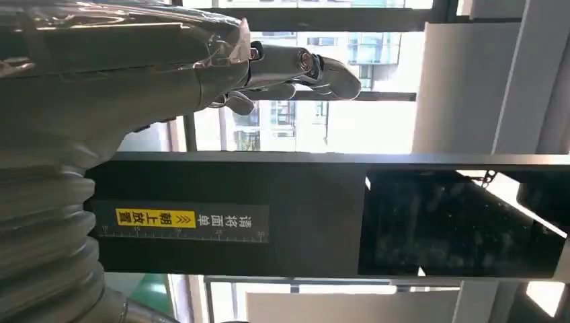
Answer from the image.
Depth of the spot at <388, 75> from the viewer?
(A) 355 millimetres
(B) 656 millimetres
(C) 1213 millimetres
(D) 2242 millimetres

D

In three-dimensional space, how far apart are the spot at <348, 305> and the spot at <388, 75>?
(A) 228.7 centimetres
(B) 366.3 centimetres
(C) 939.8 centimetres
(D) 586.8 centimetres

A

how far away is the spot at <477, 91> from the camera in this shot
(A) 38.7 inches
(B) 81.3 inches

B

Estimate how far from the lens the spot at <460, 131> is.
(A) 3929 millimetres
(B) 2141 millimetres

B

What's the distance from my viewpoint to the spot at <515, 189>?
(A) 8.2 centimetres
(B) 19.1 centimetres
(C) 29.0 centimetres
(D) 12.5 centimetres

C

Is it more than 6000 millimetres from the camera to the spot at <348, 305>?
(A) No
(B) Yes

A

